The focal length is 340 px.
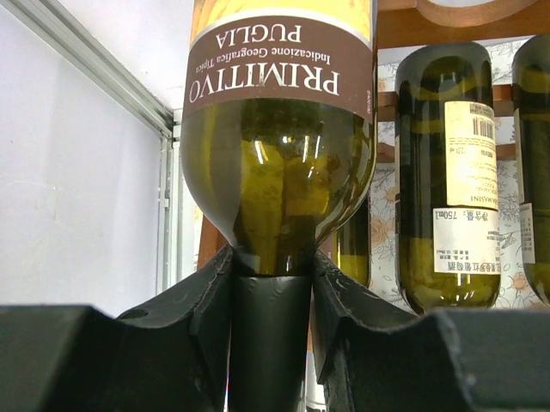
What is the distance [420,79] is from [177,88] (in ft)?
1.216

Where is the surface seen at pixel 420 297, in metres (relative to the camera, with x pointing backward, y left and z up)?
(-0.245, -0.106, -0.065)

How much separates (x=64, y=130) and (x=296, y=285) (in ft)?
1.220

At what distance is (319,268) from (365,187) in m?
0.033

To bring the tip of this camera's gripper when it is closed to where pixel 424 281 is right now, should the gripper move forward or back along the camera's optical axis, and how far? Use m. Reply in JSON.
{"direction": "forward", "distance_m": 0.091}

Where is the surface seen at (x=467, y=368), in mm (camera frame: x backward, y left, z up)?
(-31, -18, -15)

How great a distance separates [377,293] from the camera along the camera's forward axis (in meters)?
0.412

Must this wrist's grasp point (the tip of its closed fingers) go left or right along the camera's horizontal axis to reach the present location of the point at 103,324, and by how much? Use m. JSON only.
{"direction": "left", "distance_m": 0.017}

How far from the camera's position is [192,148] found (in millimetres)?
109

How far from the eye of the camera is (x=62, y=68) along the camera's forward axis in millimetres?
372

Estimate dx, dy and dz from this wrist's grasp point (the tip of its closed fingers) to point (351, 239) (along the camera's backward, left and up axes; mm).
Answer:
(-120, -63, -5)

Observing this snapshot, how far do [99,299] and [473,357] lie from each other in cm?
44.4

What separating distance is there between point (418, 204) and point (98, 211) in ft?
1.195

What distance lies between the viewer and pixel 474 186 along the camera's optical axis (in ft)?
0.769

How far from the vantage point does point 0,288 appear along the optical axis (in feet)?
0.943

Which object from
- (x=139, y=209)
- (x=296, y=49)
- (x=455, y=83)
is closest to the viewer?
(x=296, y=49)

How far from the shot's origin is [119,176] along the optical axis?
456 millimetres

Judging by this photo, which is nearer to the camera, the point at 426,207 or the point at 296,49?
the point at 296,49

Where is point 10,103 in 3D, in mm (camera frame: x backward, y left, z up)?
(-311, 249, 99)

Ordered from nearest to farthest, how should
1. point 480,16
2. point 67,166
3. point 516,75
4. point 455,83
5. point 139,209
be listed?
point 480,16
point 455,83
point 516,75
point 67,166
point 139,209

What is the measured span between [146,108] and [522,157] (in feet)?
1.569

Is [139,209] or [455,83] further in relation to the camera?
[139,209]

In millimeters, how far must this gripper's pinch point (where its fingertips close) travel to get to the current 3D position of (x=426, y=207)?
148

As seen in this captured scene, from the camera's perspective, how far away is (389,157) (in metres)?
0.419

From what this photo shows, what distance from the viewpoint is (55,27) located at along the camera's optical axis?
1.157 feet

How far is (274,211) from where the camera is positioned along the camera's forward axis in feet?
0.339

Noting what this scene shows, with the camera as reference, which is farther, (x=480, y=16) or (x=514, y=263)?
(x=514, y=263)
